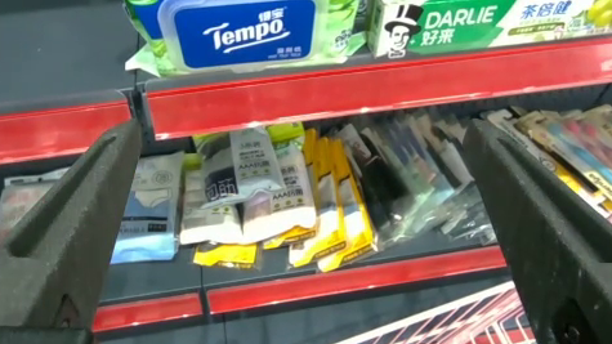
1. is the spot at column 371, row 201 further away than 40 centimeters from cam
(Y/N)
Y
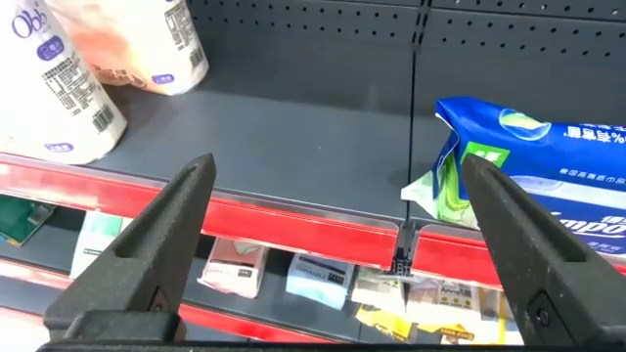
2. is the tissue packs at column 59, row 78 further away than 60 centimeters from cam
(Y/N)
N
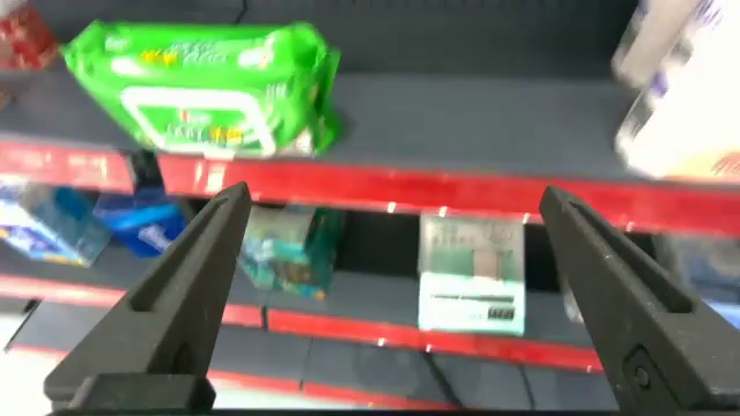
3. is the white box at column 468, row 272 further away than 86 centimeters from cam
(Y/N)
N
